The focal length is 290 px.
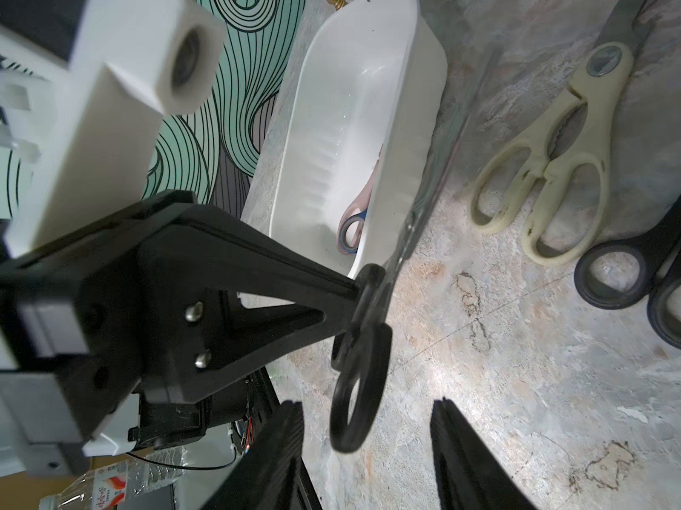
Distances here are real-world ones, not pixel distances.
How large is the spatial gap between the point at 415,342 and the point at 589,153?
0.172 m

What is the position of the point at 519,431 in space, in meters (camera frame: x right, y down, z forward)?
(0.115, 0.106, 0.176)

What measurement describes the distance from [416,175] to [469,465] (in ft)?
0.682

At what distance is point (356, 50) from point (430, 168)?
14.9cm

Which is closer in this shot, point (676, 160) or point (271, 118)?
point (676, 160)

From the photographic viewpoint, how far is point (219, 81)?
0.518 meters

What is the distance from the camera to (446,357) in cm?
22.0

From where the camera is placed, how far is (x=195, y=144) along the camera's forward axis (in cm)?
54.6

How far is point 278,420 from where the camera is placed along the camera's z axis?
3.32 inches

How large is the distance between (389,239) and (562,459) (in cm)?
16.7

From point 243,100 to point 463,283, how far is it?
51.6 centimetres

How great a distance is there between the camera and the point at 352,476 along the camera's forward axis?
0.286 m

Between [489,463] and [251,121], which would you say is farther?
[251,121]

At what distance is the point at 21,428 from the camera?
0.284ft

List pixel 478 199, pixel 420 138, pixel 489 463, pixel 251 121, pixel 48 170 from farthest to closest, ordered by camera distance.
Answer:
1. pixel 251 121
2. pixel 420 138
3. pixel 478 199
4. pixel 48 170
5. pixel 489 463

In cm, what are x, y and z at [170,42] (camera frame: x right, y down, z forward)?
(-4.7, -5.5, 8.3)

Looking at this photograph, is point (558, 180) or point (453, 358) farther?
point (453, 358)

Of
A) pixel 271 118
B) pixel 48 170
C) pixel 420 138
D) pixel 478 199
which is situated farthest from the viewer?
pixel 271 118

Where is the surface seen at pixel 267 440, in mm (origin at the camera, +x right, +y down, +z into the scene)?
(-19, 45, 77)

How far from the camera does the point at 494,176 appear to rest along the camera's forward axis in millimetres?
203

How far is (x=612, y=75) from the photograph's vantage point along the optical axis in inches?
5.77

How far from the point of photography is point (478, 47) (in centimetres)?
22.4

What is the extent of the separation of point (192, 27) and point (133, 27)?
15mm
